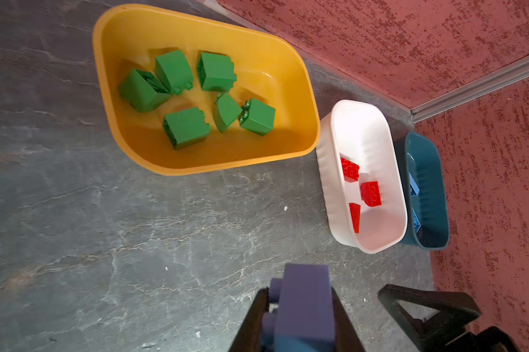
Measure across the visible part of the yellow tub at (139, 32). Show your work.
Real size ~ 24.6 cm
Edge pixels: (103, 98), (304, 65)
Size in the image = sqrt((304 - 103)**2 + (98 - 65)**2) = 204 px
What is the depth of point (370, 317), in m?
0.404
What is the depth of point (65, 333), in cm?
18.9
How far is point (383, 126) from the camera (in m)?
0.428
